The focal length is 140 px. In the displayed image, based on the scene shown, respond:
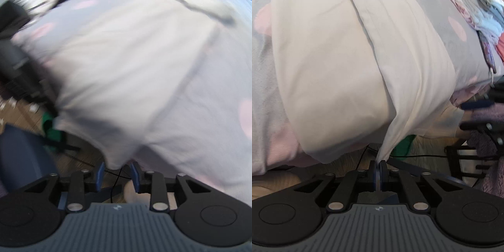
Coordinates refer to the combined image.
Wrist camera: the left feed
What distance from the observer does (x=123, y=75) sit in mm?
207

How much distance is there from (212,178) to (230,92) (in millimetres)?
139

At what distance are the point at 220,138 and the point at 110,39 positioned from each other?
0.804ft

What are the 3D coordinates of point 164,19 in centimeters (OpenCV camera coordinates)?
(9.4, -25.1, 26.3)

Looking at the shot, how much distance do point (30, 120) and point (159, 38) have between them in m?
0.85

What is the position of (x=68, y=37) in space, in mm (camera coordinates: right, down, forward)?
(-127, -202, 263)

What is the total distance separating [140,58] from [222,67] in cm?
15.5

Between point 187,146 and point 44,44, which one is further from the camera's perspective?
point 44,44

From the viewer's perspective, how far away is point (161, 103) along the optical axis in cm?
18.8

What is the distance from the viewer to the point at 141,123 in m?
0.19

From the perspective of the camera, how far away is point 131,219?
4.7cm

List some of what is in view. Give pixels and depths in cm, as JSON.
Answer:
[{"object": "garment", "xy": [120, 77], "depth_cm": 20.6}, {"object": "dark blue seat", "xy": [21, 155], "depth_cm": 21.6}]

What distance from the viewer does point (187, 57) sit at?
21.4 cm

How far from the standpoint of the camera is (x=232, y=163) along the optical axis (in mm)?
155

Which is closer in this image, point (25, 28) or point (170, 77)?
point (170, 77)

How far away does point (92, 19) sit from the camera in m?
0.28

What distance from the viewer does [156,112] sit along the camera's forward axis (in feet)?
0.61

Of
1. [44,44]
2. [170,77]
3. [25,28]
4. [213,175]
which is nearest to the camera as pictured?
[213,175]
